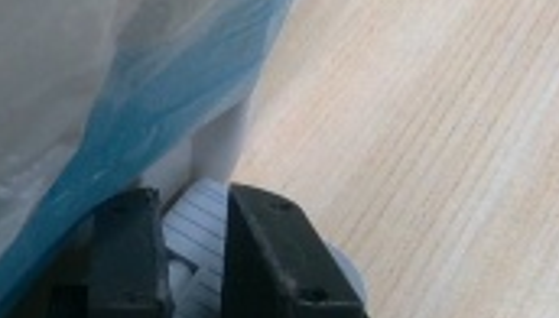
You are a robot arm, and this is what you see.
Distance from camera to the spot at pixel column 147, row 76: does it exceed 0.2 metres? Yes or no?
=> No
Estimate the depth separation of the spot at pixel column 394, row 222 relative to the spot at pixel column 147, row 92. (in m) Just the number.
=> 0.046
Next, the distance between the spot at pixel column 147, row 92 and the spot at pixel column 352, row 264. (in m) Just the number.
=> 0.056
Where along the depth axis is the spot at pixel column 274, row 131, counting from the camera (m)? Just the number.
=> 0.154
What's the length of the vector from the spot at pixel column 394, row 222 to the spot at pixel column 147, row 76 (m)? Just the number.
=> 0.066
